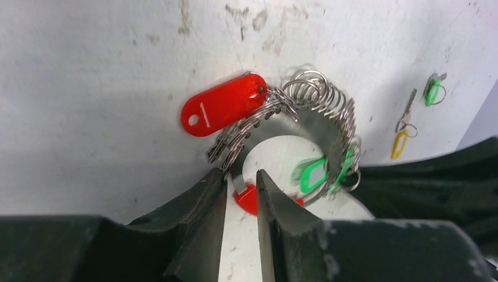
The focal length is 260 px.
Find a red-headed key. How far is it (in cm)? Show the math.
Position in the image: (227, 103)
Opposite edges: (182, 124), (266, 85)
Apparent span = sqrt((266 - 182)**2 + (124 - 85)**2) = 93 px
True span ~ 4.9 cm
Distance from the camera = focal length * true span / apparent span = 260 * 4.9 / 93 = 13.7 cm
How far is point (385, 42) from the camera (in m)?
0.20
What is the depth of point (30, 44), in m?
0.08
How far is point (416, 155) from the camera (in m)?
0.40
